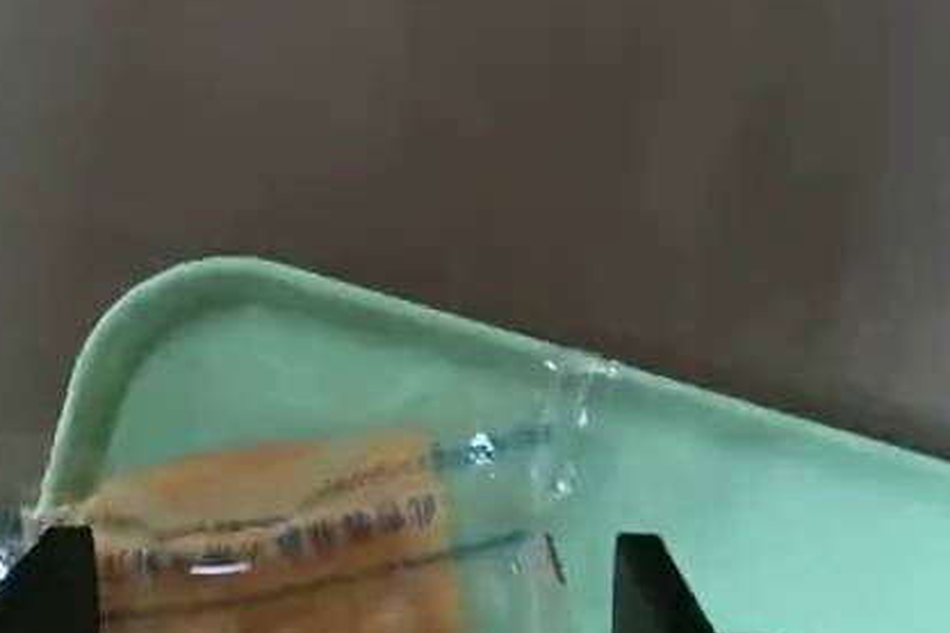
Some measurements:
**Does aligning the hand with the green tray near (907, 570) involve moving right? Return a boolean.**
True

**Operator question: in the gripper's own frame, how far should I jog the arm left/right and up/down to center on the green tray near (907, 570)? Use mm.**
right by 129, down by 32

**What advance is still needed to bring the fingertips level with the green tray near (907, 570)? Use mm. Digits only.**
55

